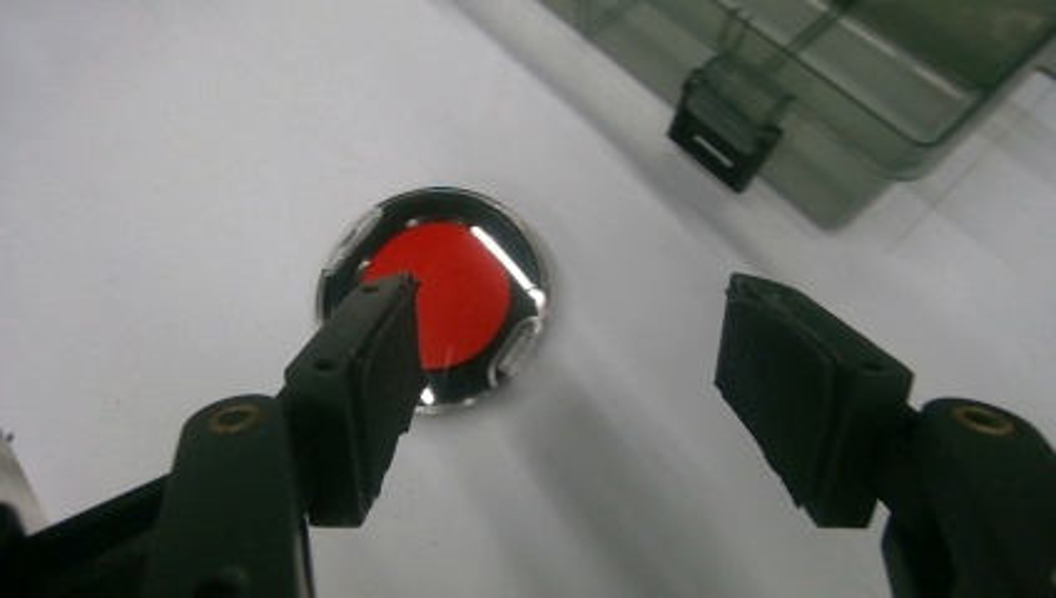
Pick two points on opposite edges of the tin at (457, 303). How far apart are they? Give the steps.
Actual size ≈ 5.8 cm
Endpoints: (364, 220), (522, 362)
Size in the image = √((522 - 364)² + (362 - 220)²) = 212 px
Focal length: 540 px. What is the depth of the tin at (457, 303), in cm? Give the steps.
Distance from the camera = focal length × actual size / size in the image = 540 × 5.8 / 212 = 14.8 cm
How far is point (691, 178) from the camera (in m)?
0.154
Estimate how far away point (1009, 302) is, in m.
0.137
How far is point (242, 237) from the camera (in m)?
0.159
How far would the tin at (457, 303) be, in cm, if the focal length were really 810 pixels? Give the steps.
Distance from the camera = focal length × actual size / size in the image = 810 × 5.8 / 212 = 22.2 cm
